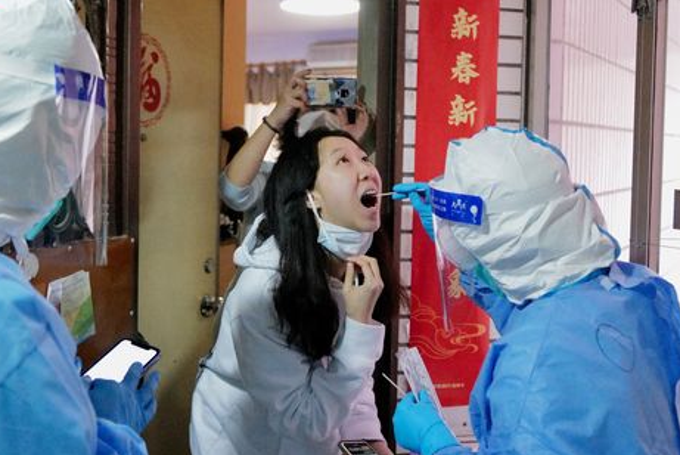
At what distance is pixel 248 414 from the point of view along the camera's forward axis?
2.04 m

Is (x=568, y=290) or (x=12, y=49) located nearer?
(x=12, y=49)

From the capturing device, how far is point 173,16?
3.11m

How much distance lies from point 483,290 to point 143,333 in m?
1.75

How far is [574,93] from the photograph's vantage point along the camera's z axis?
3125 millimetres

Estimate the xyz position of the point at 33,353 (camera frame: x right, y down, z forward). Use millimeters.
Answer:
(-399, 164, 976)

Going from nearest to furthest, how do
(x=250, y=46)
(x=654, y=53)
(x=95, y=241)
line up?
(x=95, y=241) < (x=654, y=53) < (x=250, y=46)

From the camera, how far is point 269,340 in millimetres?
1990

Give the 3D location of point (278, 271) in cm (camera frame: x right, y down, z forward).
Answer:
(-17, 12, 207)

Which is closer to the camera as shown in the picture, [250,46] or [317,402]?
[317,402]

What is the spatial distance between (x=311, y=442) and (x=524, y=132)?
1.00m

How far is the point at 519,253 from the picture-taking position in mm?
1532

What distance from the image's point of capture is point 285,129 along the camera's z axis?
2.64 meters

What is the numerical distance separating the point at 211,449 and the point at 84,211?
85cm

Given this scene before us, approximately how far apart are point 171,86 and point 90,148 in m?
1.95

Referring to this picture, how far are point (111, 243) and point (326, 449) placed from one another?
2.65ft

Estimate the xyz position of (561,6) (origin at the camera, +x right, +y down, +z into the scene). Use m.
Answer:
(0.88, -0.88, 3.03)

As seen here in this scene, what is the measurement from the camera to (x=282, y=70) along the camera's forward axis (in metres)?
9.66

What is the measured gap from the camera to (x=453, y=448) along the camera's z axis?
5.27 feet

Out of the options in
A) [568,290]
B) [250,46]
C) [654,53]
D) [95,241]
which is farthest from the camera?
[250,46]

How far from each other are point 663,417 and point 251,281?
1.05 meters

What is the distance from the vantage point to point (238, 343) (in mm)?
2006

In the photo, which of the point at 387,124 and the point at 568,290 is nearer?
the point at 568,290
